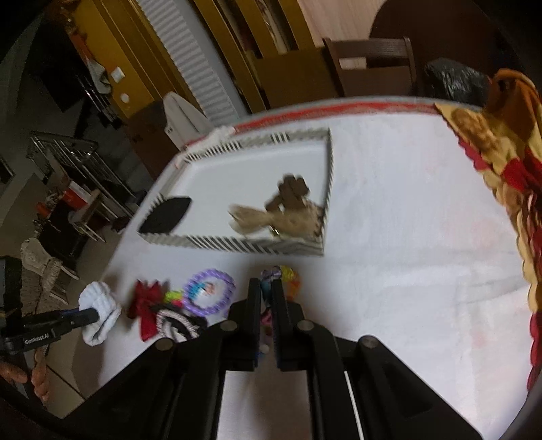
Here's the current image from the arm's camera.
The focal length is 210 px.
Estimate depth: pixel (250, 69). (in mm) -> 801 millimetres
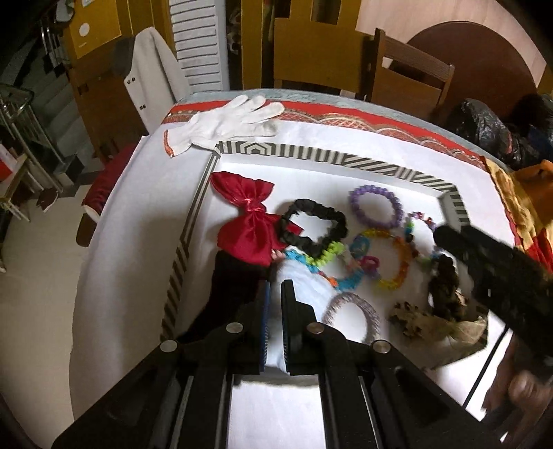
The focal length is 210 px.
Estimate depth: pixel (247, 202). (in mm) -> 200 millimetres
